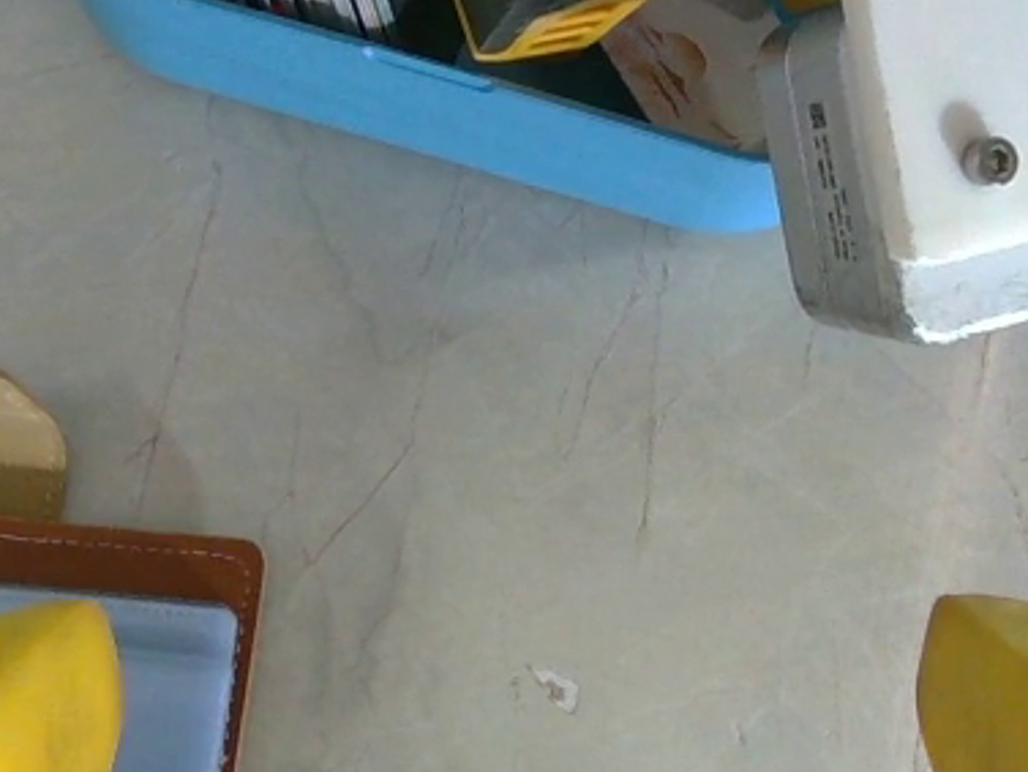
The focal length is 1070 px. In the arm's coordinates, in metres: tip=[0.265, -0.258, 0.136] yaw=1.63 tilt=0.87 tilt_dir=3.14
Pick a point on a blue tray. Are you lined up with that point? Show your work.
Blue tray: pixel (336, 94)
Spot straight below the gripper: (466, 693)
Offset right in the image ≈ -0.028 m
Offset up in the image ≈ 0.112 m
Image right, in the arm's axes = (cos(yaw), sin(yaw)) = (cos(1.63), sin(1.63)) = (-0.059, 0.998)
Image up, in the arm's axes = (-sin(yaw), cos(yaw)) = (-0.998, -0.059)
Move = offset right · image right + offset up · image up = -0.028 · (-0.059, 0.998) + 0.112 · (-0.998, -0.059) = (-0.110, -0.035) m
Target = tip + move = (0.265, -0.258) + (-0.110, -0.035) = (0.155, -0.293) m
Length of the move = √((-0.110)² + (-0.035)²) = 0.115 m
Lined up (within 0.02 m)? 0.115 ≥ 0.02, so no
